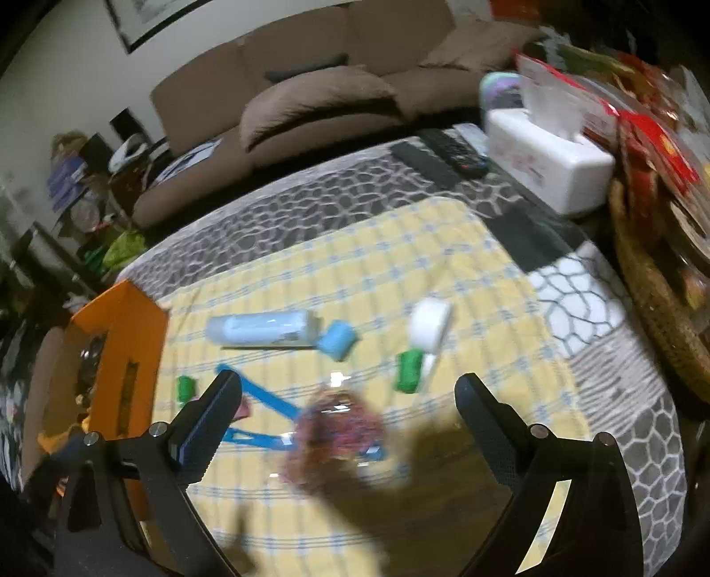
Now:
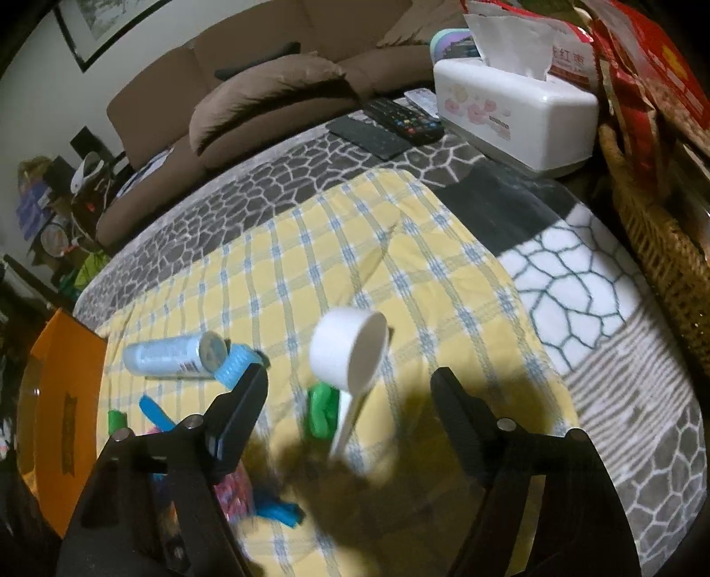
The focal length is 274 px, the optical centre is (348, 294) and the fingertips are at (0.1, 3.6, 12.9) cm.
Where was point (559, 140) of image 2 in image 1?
[580, 192]
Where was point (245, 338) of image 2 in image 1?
[335, 318]
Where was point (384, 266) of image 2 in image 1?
[448, 274]
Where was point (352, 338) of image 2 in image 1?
[439, 319]
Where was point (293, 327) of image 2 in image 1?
[379, 311]
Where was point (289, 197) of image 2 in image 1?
[362, 209]
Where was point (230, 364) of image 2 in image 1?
[335, 335]
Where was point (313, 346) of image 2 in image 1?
[414, 323]
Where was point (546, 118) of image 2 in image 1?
[572, 176]
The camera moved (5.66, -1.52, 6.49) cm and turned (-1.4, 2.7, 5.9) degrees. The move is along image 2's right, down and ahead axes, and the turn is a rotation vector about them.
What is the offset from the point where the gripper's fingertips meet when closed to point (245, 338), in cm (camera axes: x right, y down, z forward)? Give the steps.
In image 1: (335, 318)
Lens distortion: too large to triangulate
Depth by eye ~ 19.6 cm
Right of the camera ~ -7.9 cm
Down from the camera ~ 3.4 cm
Offset = (right, down, depth) - fingertips = (-7.9, 3.4, 19.6) - (0.1, 3.6, 12.9) = (-8.0, -0.2, 6.7) cm
Between the fingers? no
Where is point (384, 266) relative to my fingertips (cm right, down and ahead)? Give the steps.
In image 1: (448, 274)
Lens distortion: too large to triangulate
Depth by eye ~ 18.9 cm
Right of the camera = (x - centre x) * depth / focal length = (384 - 348) * 18.9 / 274 = 2.5 cm
Down from the camera = (y - centre y) * depth / focal length = (266 - 294) * 18.9 / 274 = -1.9 cm
Offset = (right, down, depth) - fingertips = (2.5, -1.9, 18.9) - (0.1, 3.6, 12.9) = (2.4, -5.5, 6.0) cm
Between the fingers? no
